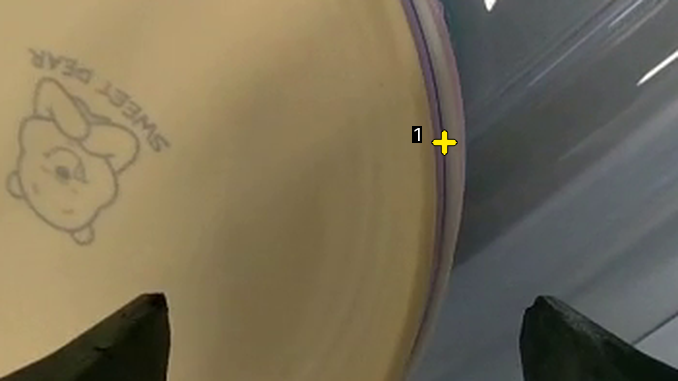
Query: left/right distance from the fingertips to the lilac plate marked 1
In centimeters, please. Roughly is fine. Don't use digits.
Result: right: two centimetres
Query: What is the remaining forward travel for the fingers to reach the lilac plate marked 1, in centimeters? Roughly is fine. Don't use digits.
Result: three centimetres
